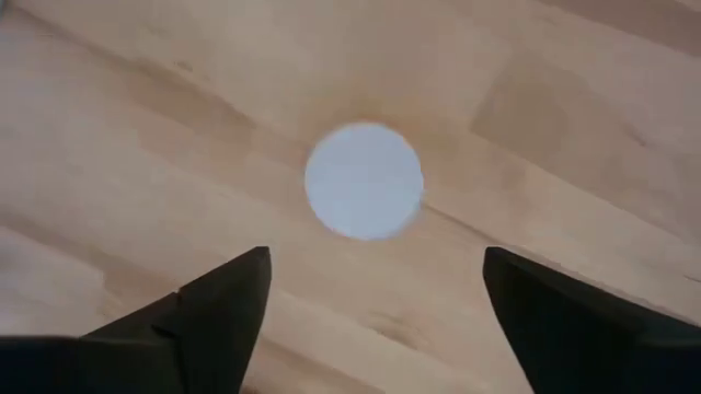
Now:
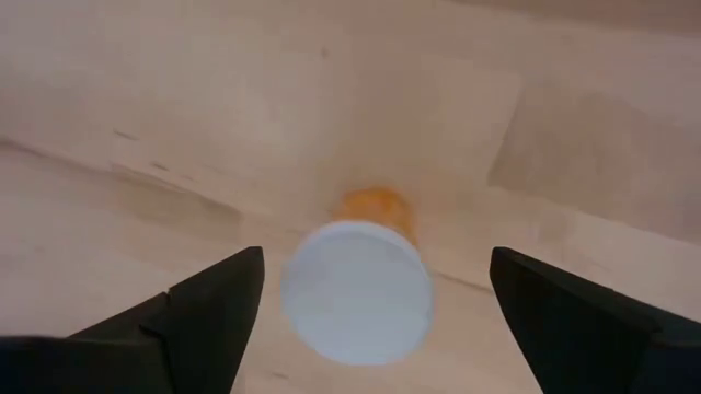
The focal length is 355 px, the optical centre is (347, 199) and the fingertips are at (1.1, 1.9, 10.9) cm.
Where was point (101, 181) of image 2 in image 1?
[122, 70]
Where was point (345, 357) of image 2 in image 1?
[349, 229]
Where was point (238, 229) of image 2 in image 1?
[251, 136]
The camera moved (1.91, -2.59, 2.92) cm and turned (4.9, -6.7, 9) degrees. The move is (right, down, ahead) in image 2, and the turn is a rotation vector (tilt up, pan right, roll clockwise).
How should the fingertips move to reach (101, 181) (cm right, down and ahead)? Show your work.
Match in image 1: (122, 70)
Lens distortion: small
Corrected for the turn = (122, 70) rotated by (-4.9, 6.7, -9) degrees = (167, 141)
Parallax in x = 167 − 101 = 66 px
Pixels from centre = 167 − 347 = -180 px
Depth = (focal length × move right − pixels from centre × move ahead) ÷ parallax = (355 × 1.91 − (-180) × 2.92) ÷ 66 = (678.05 − (-525.6)) ÷ 66 = 1203.65 ÷ 66 = 18.2 cm
Right of the camera ≈ -12.8 cm
Down from the camera ≈ -1.0 cm
Offset = (right, down, depth) − fingertips = (-12.8, -1.0, 18.2) − (1.1, 1.9, 10.9) = (-13.9, -2.9, 7.3) cm
Between the fingers? no
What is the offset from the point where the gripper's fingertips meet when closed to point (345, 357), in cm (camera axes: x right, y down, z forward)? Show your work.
Match in image 1: (349, 229)
Lens distortion: small
Corrected for the turn = (349, 229) rotated by (-4.9, 6.7, -9) degrees = (398, 256)
Parallax in y = 256 − 357 = -101 px
Pixels from centre = 256 − 199 = 57 px
Depth = (focal length × move down − pixels from centre × move ahead) ÷ parallax = (355 × (-2.59) − 57 × 2.92) ÷ (-101) = (-919.45 − 166.44) ÷ (-101) = -1085.89 ÷ (-101) = 10.8 cm
Right of the camera = (x − centre x) × depth ÷ focal length = (345 − 347) × 10.8 ÷ 355 = -0.1 cm
Down from the camera = (y − centre y) × depth ÷ focal length = (357 − 199) × 10.8 ÷ 355 = 4.8 cm
Offset = (right, down, depth) − fingertips = (-0.1, 4.8, 10.8) − (1.1, 1.9, 10.9) = (-1.2, 2.9, -0.1) cm
Between the fingers? no
